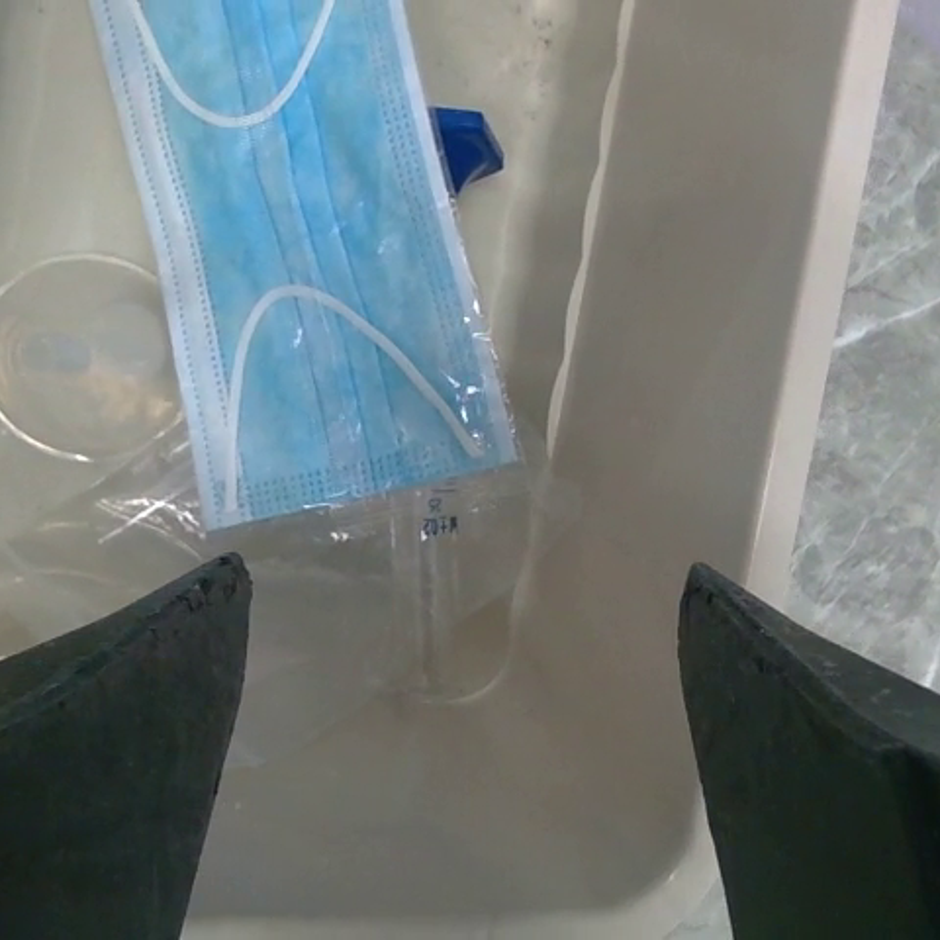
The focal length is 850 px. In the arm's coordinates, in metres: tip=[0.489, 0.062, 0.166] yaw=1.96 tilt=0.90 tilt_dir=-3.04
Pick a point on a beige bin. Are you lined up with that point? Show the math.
Beige bin: at (486, 817)
Spot straight below the gripper: (338, 509)
Offset right in the picture: about 0.023 m
Offset up in the picture: about -0.069 m
Picture right, in the arm's axes = (cos(yaw), sin(yaw)) = (cos(1.96), sin(1.96)) = (-0.379, 0.925)
Picture up, in the arm's axes = (-sin(yaw), cos(yaw)) = (-0.925, -0.379)
Move = offset right * picture right + offset up * picture up = 0.023 * (-0.379, 0.925) + (-0.069) * (-0.925, -0.379) = (0.055, 0.047) m
Target = tip + move = (0.489, 0.062) + (0.055, 0.047) = (0.544, 0.109) m
Distance to move = sqrt(0.055^2 + 0.047^2) = 0.072 m
Lined up (within 0.02 m)? 0.072 >= 0.02, so no
